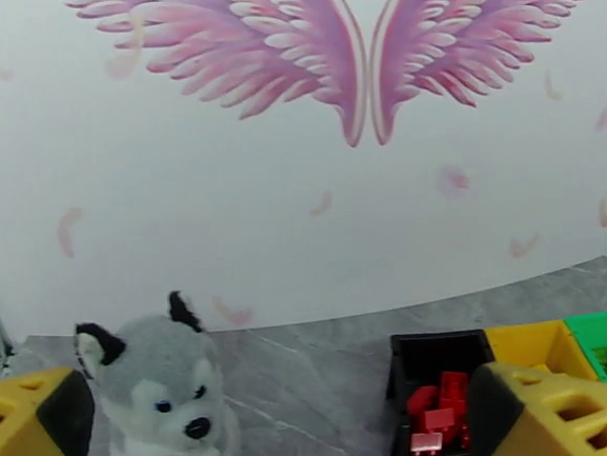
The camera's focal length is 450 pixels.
Question: sideways and vertical correction to aim the gripper at the plush husky, in m?
Answer: 0.093 m left, then 0.192 m down.

Question: How much farther forward along the approach axis is the plush husky than the fingertips, in m?
Answer: 0.124 m.

